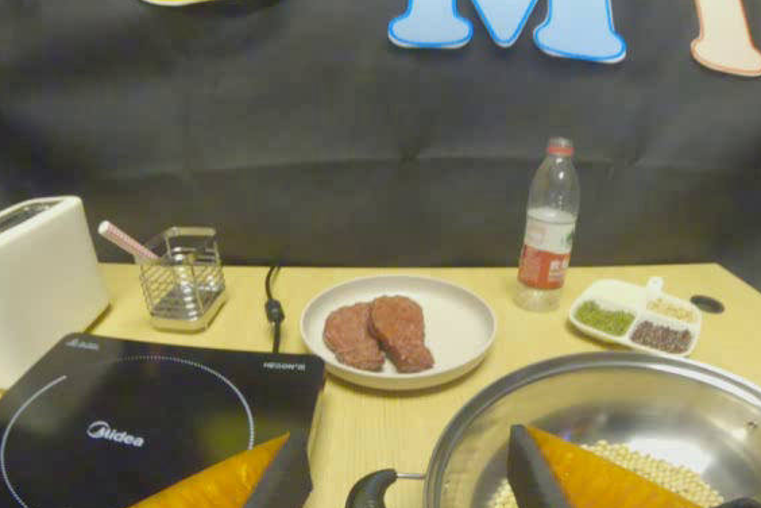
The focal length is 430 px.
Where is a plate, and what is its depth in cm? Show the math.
Location: (455, 310)
Edge pixels: (301, 332), (495, 332)
Apparent size = 495 - 301 = 194 px
Physical size ≈ 21.0 cm
Distance = focal length * physical size / apparent size = 430 * 21.0 / 194 = 46.5 cm
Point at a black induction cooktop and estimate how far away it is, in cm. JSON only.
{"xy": [124, 415], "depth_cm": 25.3}
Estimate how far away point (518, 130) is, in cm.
58.5
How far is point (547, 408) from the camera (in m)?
0.288
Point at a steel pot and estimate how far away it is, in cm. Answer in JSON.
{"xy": [659, 404], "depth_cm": 28.0}
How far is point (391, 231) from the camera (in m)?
0.638
